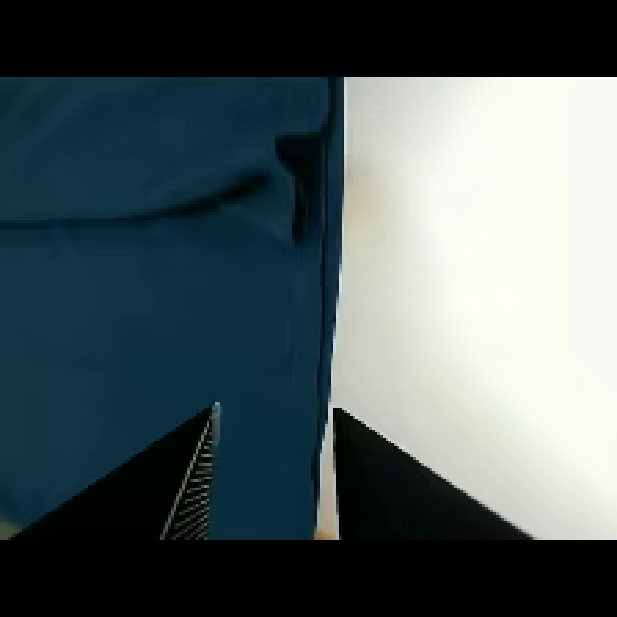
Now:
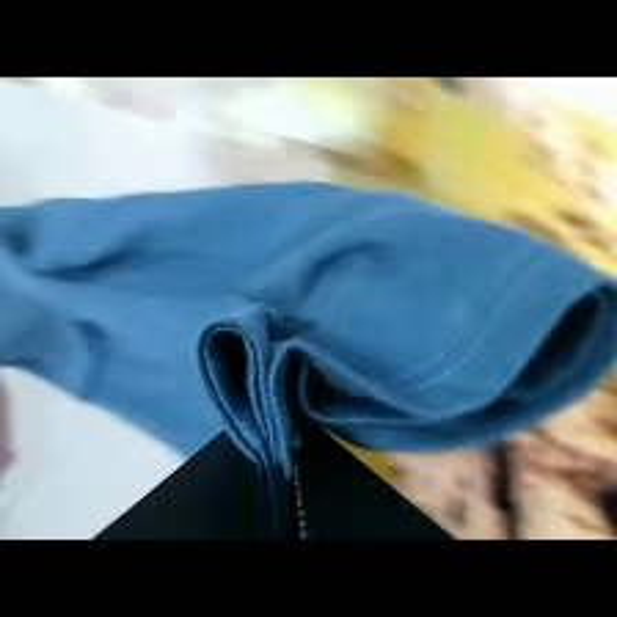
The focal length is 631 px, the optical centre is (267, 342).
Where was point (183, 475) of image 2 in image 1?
on the gripper
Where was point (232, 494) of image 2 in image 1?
on the gripper
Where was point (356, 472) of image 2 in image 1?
on the gripper
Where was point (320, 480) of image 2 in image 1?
on the gripper
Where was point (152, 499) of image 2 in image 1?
on the gripper
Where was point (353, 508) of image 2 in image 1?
on the gripper
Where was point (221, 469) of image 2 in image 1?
on the gripper
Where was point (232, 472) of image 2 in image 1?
on the gripper
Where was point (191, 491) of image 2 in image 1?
on the gripper
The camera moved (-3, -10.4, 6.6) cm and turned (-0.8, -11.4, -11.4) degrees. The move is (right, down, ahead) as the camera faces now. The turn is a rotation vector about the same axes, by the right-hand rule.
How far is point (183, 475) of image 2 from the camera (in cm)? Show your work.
In image 1: it moves with the camera, so can't triangulate
Estimated depth ≈ 14.6 cm
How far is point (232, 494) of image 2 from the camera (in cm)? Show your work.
In image 1: it moves with the camera, so can't triangulate
Estimated depth ≈ 13.8 cm
